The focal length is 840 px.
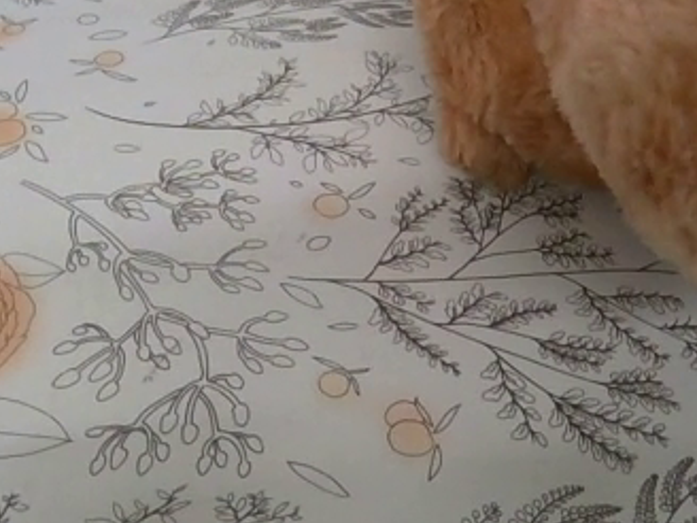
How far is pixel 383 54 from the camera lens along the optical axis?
0.866ft

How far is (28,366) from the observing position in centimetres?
17.9

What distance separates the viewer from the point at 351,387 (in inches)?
7.16

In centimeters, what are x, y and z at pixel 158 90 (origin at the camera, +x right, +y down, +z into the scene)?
(-5.6, -5.0, 24.6)

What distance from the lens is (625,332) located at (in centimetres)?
19.8

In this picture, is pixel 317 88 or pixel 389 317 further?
pixel 317 88

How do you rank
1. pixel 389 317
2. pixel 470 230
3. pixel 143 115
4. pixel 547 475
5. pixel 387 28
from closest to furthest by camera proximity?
1. pixel 547 475
2. pixel 389 317
3. pixel 470 230
4. pixel 143 115
5. pixel 387 28

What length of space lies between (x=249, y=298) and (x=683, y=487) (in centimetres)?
10.2

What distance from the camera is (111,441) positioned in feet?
0.554

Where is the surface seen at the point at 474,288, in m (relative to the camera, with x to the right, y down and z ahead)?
(0.030, 0.007, 0.203)

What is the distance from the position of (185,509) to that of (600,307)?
0.353 feet

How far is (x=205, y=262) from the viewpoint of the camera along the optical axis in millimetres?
203

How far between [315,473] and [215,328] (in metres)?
0.043

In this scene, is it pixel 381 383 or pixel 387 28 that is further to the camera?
pixel 387 28

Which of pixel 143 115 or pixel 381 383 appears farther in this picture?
pixel 143 115

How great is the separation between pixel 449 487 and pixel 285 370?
43 millimetres

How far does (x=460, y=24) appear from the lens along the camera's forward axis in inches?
8.11

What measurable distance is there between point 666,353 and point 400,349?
61 mm

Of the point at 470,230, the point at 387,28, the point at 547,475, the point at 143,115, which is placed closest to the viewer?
the point at 547,475

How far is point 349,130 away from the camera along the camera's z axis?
9.40 inches

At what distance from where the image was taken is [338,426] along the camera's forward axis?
0.575 feet

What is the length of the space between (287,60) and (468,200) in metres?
0.077

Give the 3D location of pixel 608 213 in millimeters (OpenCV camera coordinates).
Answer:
(68, -12, 224)
